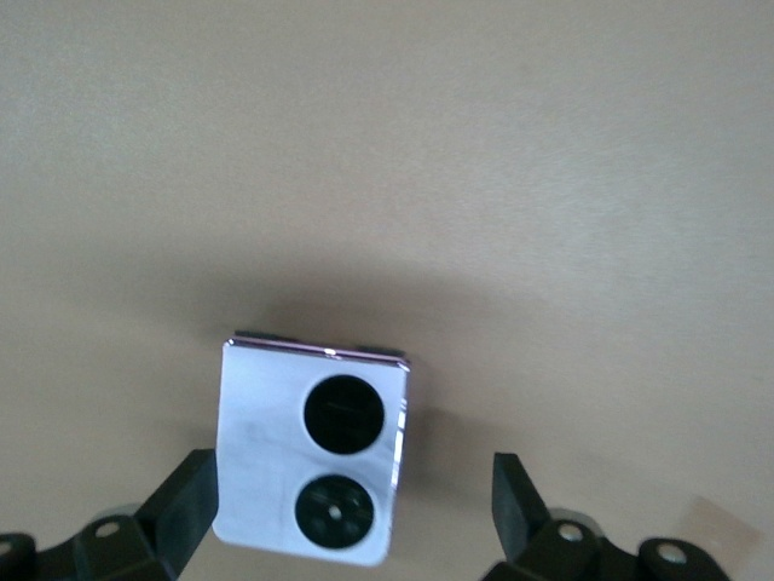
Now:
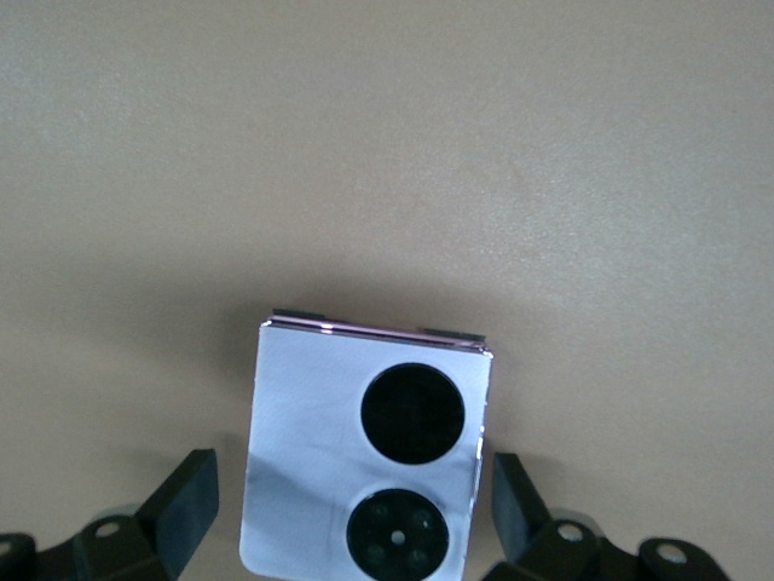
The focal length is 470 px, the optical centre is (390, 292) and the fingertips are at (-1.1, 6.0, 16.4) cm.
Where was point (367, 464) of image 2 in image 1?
[309, 455]
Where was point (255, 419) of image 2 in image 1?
[221, 419]
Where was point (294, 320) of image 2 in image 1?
[250, 339]
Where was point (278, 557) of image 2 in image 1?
[243, 528]
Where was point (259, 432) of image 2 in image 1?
[224, 429]
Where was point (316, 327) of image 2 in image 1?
[267, 345]
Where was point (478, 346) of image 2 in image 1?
[397, 361]
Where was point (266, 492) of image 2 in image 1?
[231, 477]
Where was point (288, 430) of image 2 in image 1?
[246, 427]
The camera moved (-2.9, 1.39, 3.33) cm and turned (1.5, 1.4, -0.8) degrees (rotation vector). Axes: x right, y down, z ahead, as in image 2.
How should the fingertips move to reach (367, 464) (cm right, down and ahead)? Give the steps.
Same point in image 1: (309, 455)
Lens distortion: small
Corrected for the turn = (309, 455) rotated by (-1.5, -1.4, 0.8) degrees = (294, 468)
Shift in x = 294 − 367 = -73 px
Pixels from centre = 294 − 390 = -96 px
Depth = (focal length × move right − pixels from centre × move ahead) ÷ shift = (470 × (-2.9) − (-96) × 3.33) ÷ (-73) = (-1363 − (-319.68)) ÷ (-73) = -1043.32 ÷ (-73) = 14.3 cm
Right of the camera = (x − centre x) × depth ÷ focal length = (367 − 390) × 14.3 ÷ 470 = -0.7 cm
Down from the camera = (y − centre y) × depth ÷ focal length = (464 − 292) × 14.3 ÷ 470 = 5.2 cm
From the fingertips = (right, down, depth) − fingertips = (-0.7, 5.2, 14.3) − (-1.1, 6.0, 16.4) = (0.4, -0.8, -2.1) cm
Would the fingertips close on that exact spot? yes
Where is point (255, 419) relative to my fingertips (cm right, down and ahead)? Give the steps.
Same point in image 1: (221, 419)
Lens distortion: small
Corrected for the turn = (221, 419) rotated by (-1.5, -1.4, 0.8) degrees = (205, 431)
Shift in x = 205 − 255 = -50 px
Pixels from centre = 205 − 390 = -185 px
Depth = (focal length × move right − pixels from centre × move ahead) ÷ shift = (470 × (-2.9) − (-185) × 3.33) ÷ (-50) = (-1363 − (-616.05)) ÷ (-50) = -746.95 ÷ (-50) = 14.9 cm
Right of the camera = (x − centre x) × depth ÷ focal length = (255 − 390) × 14.9 ÷ 470 = -4.3 cm
Down from the camera = (y − centre y) × depth ÷ focal length = (419 − 292) × 14.9 ÷ 470 = 4.0 cm
From the fingertips = (right, down, depth) − fingertips = (-4.3, 4.0, 14.9) − (-1.1, 6.0, 16.4) = (-3.2, -2.0, -1.5) cm
Would the fingertips close on that exact spot? no
